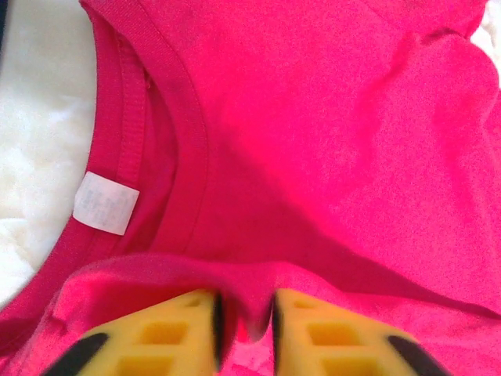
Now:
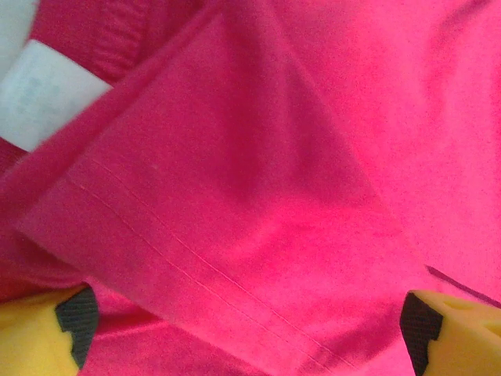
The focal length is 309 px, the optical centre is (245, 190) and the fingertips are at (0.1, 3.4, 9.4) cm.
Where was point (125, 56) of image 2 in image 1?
[134, 168]
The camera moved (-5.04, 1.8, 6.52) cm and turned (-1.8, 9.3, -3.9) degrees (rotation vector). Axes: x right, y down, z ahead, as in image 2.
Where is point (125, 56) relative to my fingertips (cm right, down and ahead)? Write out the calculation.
In image 1: (134, 168)
Lens distortion: small
Corrected for the turn = (134, 168) rotated by (1.8, -9.3, 3.9) degrees = (75, 146)
Shift in y = 146 - 56 = 90 px
Pixels from centre = 146 - 190 = -44 px
Depth = (focal length * move down - pixels from centre * move ahead) / shift = (309 * 1.8 - (-44) * 6.52) / 90 = (556.2 - (-286.88)) / 90 = 843.08 / 90 = 9.4 cm
Right of the camera = (x - centre x) * depth / focal length = (125 - 245) * 9.4 / 309 = -3.7 cm
Down from the camera = (y - centre y) * depth / focal length = (56 - 190) * 9.4 / 309 = -4.1 cm
Offset = (right, down, depth) - fingertips = (-3.7, -4.1, 9.4) - (0.1, 3.4, 9.4) = (-3.8, -7.5, 0.0) cm
Would the fingertips close on that exact spot? no
